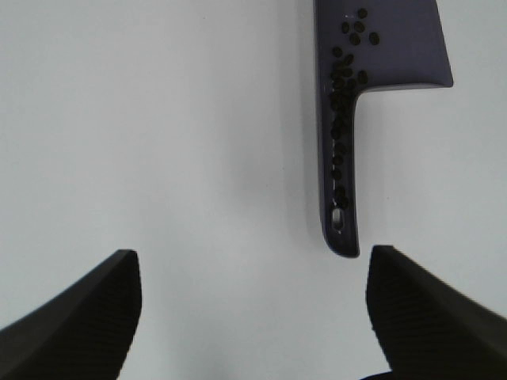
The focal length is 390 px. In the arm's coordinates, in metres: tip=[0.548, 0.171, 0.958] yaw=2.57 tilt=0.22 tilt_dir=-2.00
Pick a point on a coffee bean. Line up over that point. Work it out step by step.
Coffee bean: pixel (349, 85)
Spot straight below the gripper: (255, 170)
Gap right in the picture ≈ 0.079 m
Gap up in the picture ≈ 0.076 m
Picture right, in the arm's axes = (cos(yaw), sin(yaw)) = (cos(2.57), sin(2.57)) = (-0.841, 0.541)
Picture up, in the arm's axes = (-sin(yaw), cos(yaw)) = (-0.541, -0.841)
Move = gap right × picture right + gap up × picture up = 0.079 × (-0.841, 0.541) + 0.076 × (-0.541, -0.841) = (-0.108, -0.021) m
Goal = tip + move = (0.548, 0.171) + (-0.108, -0.021) = (0.440, 0.150) m
Distance to move = √((-0.108)² + (-0.021)²) = 0.110 m
Lined up already (within 0.02 m)? 0.110 ≥ 0.02, so no
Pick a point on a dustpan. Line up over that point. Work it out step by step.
Dustpan: pixel (396, 47)
Spot straight below the gripper: (255, 170)
Gap right in the picture ≈ 0.120 m
Gap up in the picture ≈ 0.109 m
Picture right, in the arm's axes = (cos(yaw), sin(yaw)) = (cos(2.57), sin(2.57)) = (-0.841, 0.541)
Picture up, in the arm's axes = (-sin(yaw), cos(yaw)) = (-0.541, -0.841)
Move = gap right × picture right + gap up × picture up = 0.120 × (-0.841, 0.541) + 0.109 × (-0.541, -0.841) = (-0.160, -0.027) m
Goal = tip + move = (0.548, 0.171) + (-0.160, -0.027) = (0.388, 0.144) m
Distance to move = √((-0.160)² + (-0.027)²) = 0.162 m
Lined up already (within 0.02 m)? 0.162 ≥ 0.02, so no
